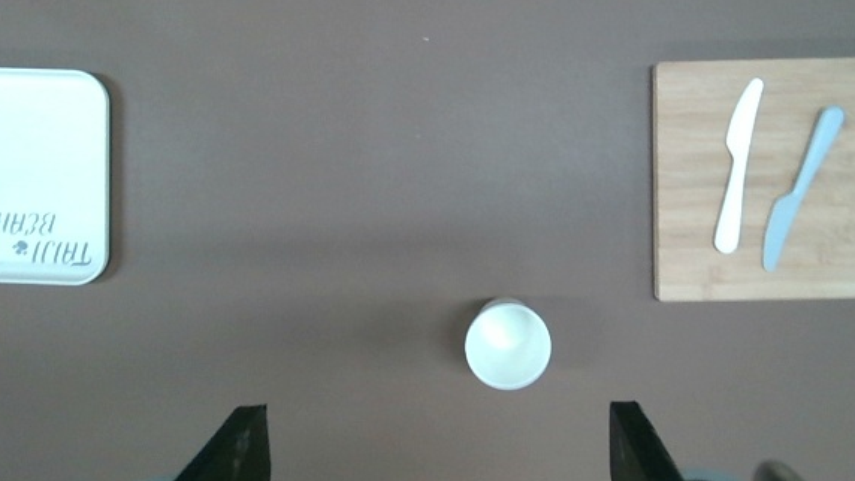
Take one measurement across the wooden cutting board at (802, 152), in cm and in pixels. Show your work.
True size: about 23.8 cm
Endpoints: (802, 60), (804, 297)
Size in the image = sqrt((804 - 802)^2 + (297 - 60)^2) = 237 px
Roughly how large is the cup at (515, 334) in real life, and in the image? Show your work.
True size: about 8.1 cm
Endpoints: (484, 381), (532, 310)
Size in the image = sqrt((532 - 484)^2 + (381 - 310)^2) = 86 px
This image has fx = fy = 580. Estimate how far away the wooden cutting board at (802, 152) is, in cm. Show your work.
Distance from the camera = focal length * true size / size in the image = 580 * 23.8 / 237 = 58.2 cm
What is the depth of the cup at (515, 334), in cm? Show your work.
Distance from the camera = focal length * true size / size in the image = 580 * 8.1 / 86 = 54.6 cm
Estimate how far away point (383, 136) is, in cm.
59.0
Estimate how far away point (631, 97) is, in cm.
58.5
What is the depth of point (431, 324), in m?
0.60
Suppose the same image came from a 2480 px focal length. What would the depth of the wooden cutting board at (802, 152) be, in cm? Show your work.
Distance from the camera = focal length * true size / size in the image = 2480 * 23.8 / 237 = 249.0 cm
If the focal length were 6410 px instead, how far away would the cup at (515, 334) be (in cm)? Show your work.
Distance from the camera = focal length * true size / size in the image = 6410 * 8.1 / 86 = 603.7 cm
